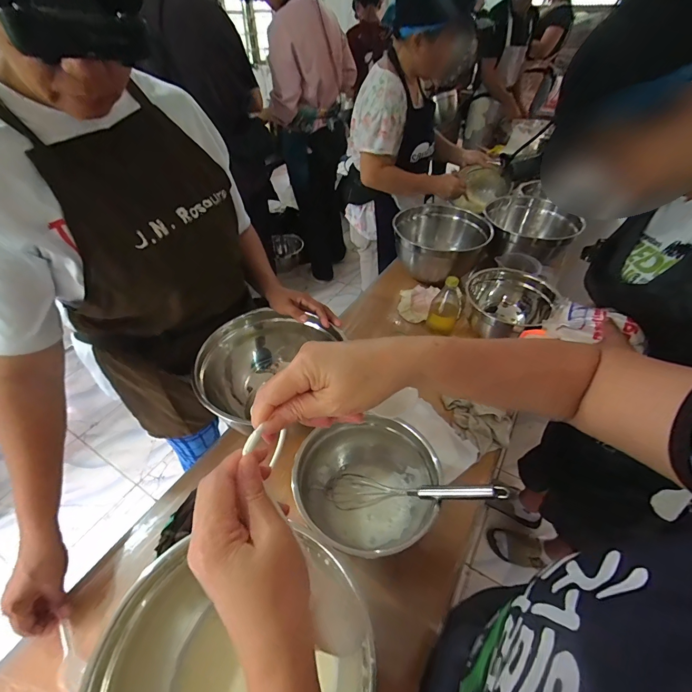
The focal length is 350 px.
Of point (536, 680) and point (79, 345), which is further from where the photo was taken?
point (79, 345)

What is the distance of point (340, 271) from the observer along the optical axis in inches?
91.59

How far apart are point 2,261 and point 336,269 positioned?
1.95 meters

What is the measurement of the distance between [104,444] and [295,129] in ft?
5.17

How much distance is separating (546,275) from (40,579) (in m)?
1.11

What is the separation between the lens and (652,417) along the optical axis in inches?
9.79

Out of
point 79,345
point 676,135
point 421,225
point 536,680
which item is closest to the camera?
point 536,680

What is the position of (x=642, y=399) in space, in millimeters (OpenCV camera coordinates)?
(215, 39, 255)

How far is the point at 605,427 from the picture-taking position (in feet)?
0.93

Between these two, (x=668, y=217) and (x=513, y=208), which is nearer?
(x=668, y=217)

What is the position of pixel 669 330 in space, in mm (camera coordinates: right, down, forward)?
(471, -23, 512)

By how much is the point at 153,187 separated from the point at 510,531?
4.454ft

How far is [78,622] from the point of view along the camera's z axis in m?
0.47

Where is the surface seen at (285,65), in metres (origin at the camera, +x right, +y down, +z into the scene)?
(-0.239, -1.104, 1.385)

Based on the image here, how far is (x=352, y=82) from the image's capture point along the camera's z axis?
1658mm

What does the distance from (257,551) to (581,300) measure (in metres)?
0.74

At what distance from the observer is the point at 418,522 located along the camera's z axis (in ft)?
1.84

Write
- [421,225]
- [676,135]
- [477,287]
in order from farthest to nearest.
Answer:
[421,225]
[477,287]
[676,135]

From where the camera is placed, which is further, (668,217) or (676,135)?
(668,217)

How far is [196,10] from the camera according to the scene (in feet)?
3.59

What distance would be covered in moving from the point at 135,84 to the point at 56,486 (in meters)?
0.59

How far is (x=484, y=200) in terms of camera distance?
126.8 centimetres

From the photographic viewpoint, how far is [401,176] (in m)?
1.12
